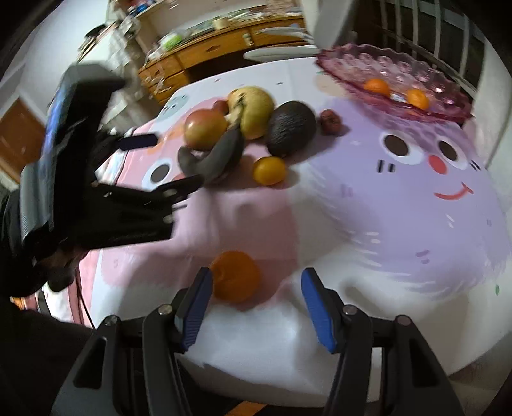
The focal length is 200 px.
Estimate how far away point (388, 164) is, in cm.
18.9
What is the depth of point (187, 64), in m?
0.920
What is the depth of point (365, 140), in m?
0.211
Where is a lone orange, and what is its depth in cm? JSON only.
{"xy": [235, 275], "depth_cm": 15.3}
